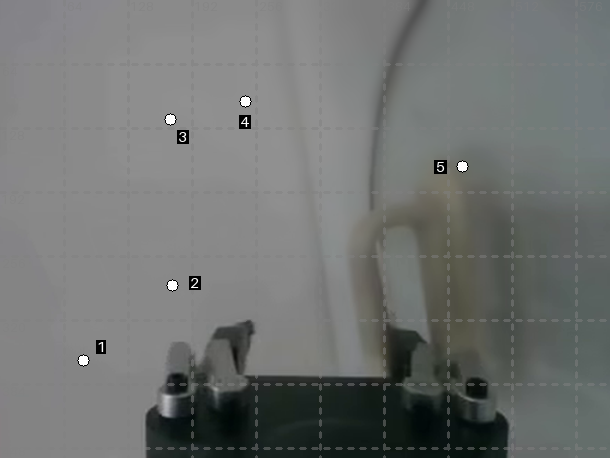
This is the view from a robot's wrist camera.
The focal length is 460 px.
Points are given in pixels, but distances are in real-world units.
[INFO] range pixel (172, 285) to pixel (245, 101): 8.5 inches
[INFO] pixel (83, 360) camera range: 18.6 inches
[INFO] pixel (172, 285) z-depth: 19.2 inches
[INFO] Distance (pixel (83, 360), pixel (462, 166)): 16.9 inches
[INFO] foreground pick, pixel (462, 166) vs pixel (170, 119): Pixel (462, 166)
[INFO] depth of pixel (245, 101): 19.5 inches
